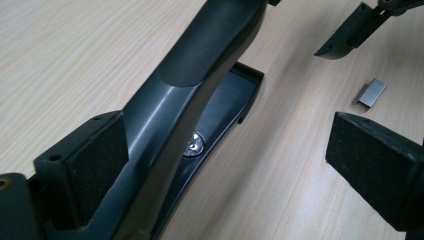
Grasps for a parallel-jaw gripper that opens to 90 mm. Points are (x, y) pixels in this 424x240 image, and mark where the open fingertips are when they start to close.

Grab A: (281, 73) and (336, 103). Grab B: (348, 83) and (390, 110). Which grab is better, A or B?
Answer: B

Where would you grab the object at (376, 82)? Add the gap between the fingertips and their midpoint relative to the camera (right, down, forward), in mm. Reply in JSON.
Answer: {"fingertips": [[350, 86], [386, 107]], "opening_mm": 36, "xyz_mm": [151, -23, 208]}

